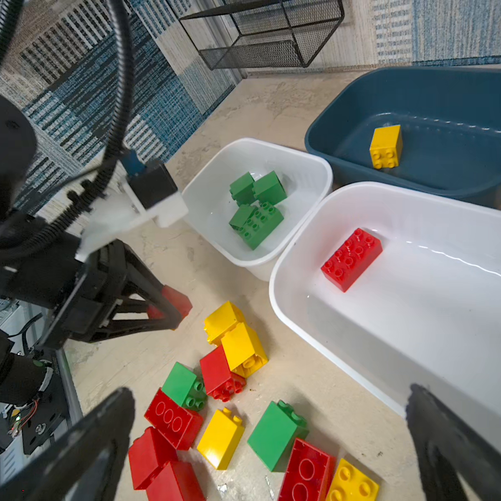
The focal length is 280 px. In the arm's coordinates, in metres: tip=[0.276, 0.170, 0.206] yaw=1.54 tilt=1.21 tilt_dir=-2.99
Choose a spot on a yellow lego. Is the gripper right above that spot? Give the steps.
Yellow lego: at (221, 439)
Where the gripper would land: (371, 461)
Error right in the picture: about -0.137 m
Error up in the picture: about 0.021 m
Picture right, in the arm's axes = (cos(yaw), sin(yaw)) = (cos(1.54), sin(1.54)) = (0.031, 1.000)
Picture up, in the arm's axes = (-sin(yaw), cos(yaw)) = (-1.000, 0.031)
Move = error right * picture right + error up * picture up = -0.137 * (0.031, 1.000) + 0.021 * (-1.000, 0.031) = (-0.025, -0.136) m
New position = tip + move = (0.276, 0.170) + (-0.025, -0.136) = (0.251, 0.034) m
Distance to move = sqrt((-0.025)^2 + (-0.136)^2) = 0.138 m
Lined up (within 0.02 m)? 0.138 >= 0.02, so no
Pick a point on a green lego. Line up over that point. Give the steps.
Green lego: at (282, 426)
Where the gripper would land: (371, 461)
Error right in the picture: about -0.065 m
Error up in the picture: about 0.023 m
Picture right, in the arm's axes = (cos(yaw), sin(yaw)) = (cos(1.54), sin(1.54)) = (0.031, 1.000)
Picture up, in the arm's axes = (-sin(yaw), cos(yaw)) = (-1.000, 0.031)
Move = error right * picture right + error up * picture up = -0.065 * (0.031, 1.000) + 0.023 * (-1.000, 0.031) = (-0.025, -0.064) m
New position = tip + move = (0.276, 0.170) + (-0.025, -0.064) = (0.251, 0.106) m
Distance to move = sqrt((-0.025)^2 + (-0.064)^2) = 0.069 m
Lined up to begin with (within 0.02 m)? 0.069 >= 0.02, so no
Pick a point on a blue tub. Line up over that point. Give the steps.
Blue tub: at (474, 117)
Where the gripper would land: (371, 461)
Error right in the picture: about 0.200 m
Error up in the picture: about 0.304 m
Picture right, in the arm's axes = (cos(yaw), sin(yaw)) = (cos(1.54), sin(1.54)) = (0.031, 1.000)
Picture up, in the arm's axes = (-sin(yaw), cos(yaw)) = (-1.000, 0.031)
Move = error right * picture right + error up * picture up = 0.200 * (0.031, 1.000) + 0.304 * (-1.000, 0.031) = (-0.298, 0.209) m
New position = tip + move = (0.276, 0.170) + (-0.298, 0.209) = (-0.022, 0.379) m
Distance to move = sqrt((-0.298)^2 + 0.209^2) = 0.364 m
Lined up to begin with (within 0.02 m)? 0.364 >= 0.02, so no
